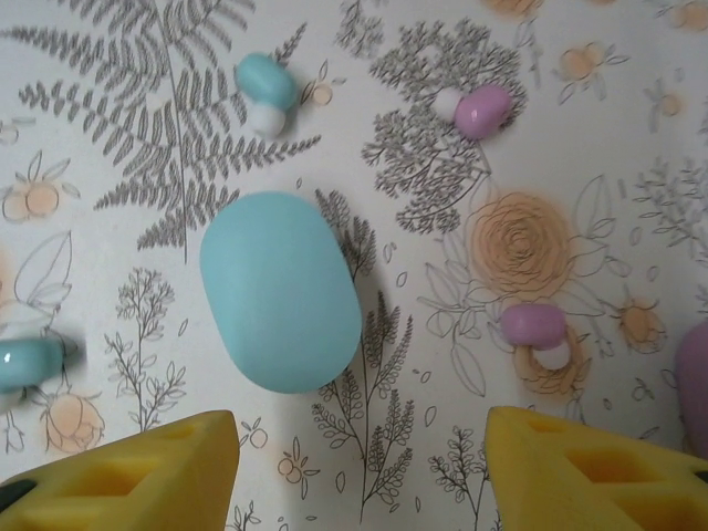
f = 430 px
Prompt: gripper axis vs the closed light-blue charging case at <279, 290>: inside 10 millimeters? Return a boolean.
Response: False

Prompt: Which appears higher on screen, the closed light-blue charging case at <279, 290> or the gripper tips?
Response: The closed light-blue charging case at <279, 290>

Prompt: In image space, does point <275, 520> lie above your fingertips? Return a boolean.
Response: False

